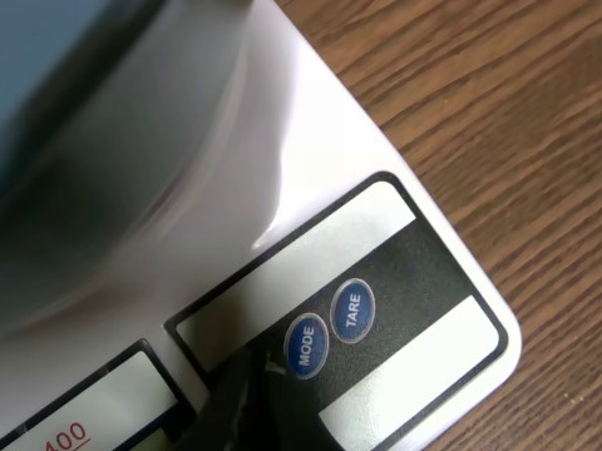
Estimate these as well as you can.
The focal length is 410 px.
Could you estimate how far the MODE button @ <305, 345> is from the camera? Roughly 0.100 m
Let me know the depth of the spot at <473, 83>. Roughly 0.138 m
The spot at <361, 269> or the spot at <518, 73>, which one's closer? The spot at <361, 269>
Give me the depth of the spot at <29, 348>. Roughly 0.092 m
How far back from the lens is the spot at <543, 199>? Roughly 0.132 m
Tell me the distance between the MODE button @ <305, 345> and the spot at <74, 382>. Roughly 0.055 m
